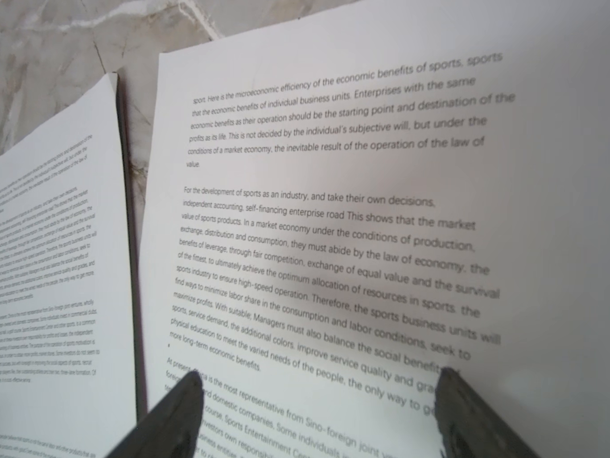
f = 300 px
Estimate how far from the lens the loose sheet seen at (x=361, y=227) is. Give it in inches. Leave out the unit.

4.4

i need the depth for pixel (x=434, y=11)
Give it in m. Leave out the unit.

0.101

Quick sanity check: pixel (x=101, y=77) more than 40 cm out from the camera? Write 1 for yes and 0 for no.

0

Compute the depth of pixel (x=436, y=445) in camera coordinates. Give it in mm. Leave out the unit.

97

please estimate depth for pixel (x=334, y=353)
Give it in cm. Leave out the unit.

11.6

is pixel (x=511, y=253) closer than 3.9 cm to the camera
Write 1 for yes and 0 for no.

0

